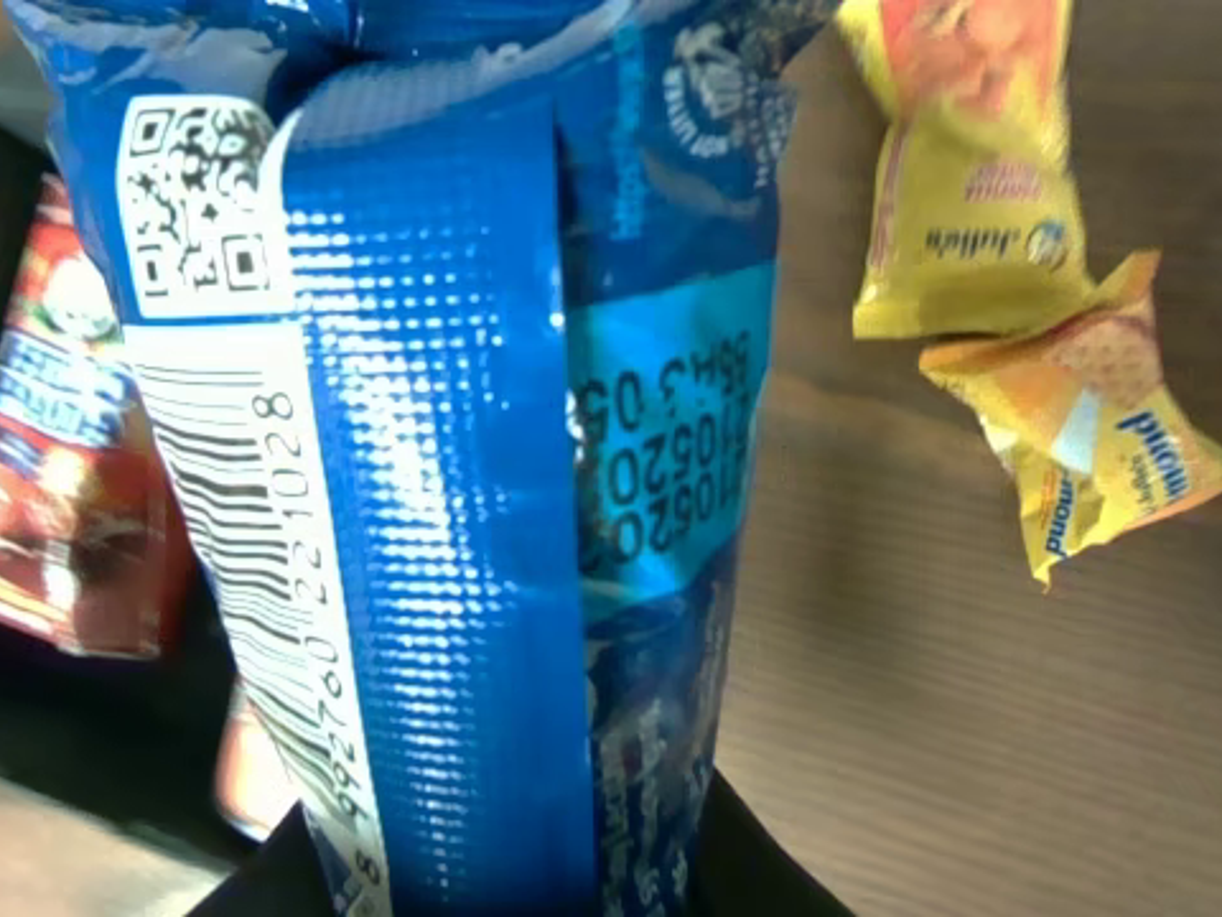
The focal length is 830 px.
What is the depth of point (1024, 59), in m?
0.23
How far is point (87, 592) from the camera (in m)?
0.25
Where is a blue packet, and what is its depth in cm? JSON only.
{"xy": [428, 230], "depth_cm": 4.4}
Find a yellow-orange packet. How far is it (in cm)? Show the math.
Pixel: (978, 268)
Endpoints: (873, 228), (1086, 264)
Apparent size = sqrt((1086 - 873)^2 + (264 - 228)^2) = 216 px
True size ≈ 5.8 cm
Depth = focal length * true size / apparent size = 830 * 5.8 / 216 = 22.3 cm
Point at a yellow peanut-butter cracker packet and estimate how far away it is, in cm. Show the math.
Pixel: (1113, 467)
Endpoints: (1051, 333), (1150, 522)
Apparent size = sqrt((1150 - 1051)^2 + (522 - 333)^2) = 213 px
True size ≈ 5.4 cm
Depth = focal length * true size / apparent size = 830 * 5.4 / 213 = 21.0 cm
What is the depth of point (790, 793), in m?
0.25
